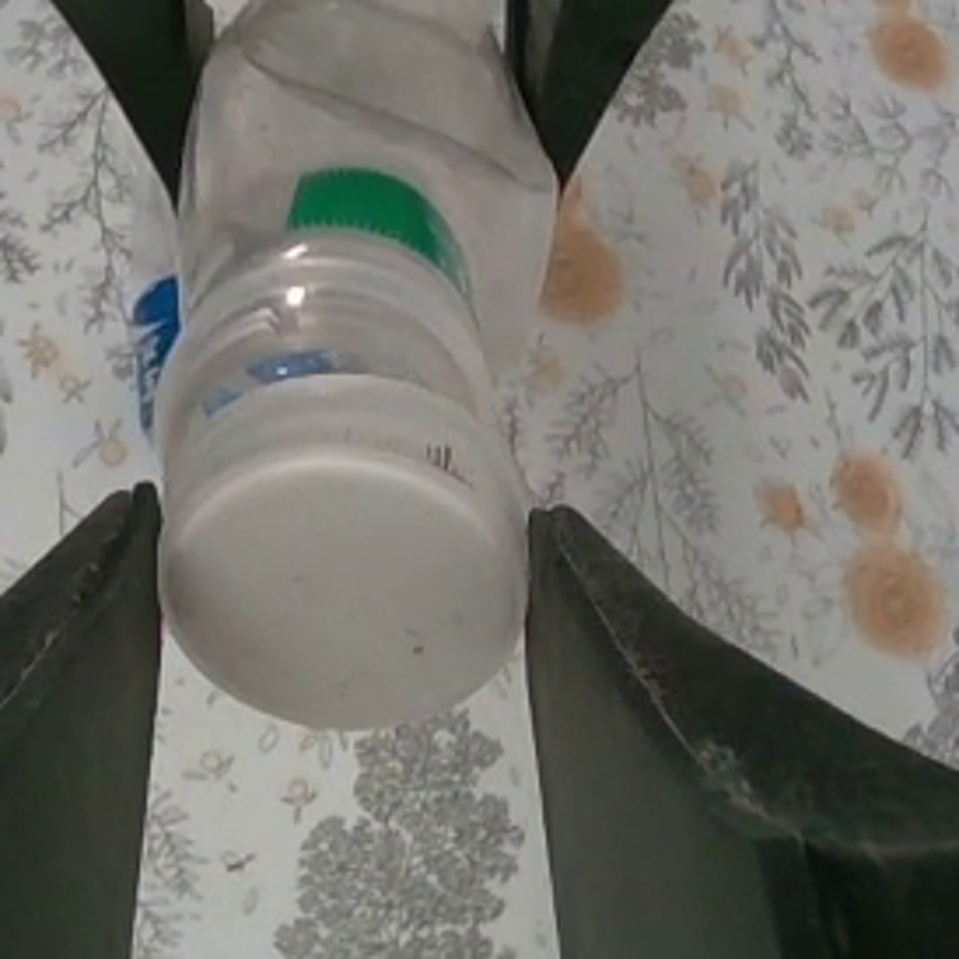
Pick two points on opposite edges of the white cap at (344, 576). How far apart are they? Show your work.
Physical span ~ 3.9 cm
Endpoints: (344, 379), (344, 726)
Span in pixels = 726 - 379 = 347 px
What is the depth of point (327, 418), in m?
0.14
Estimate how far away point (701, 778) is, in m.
0.08
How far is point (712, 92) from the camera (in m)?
0.59
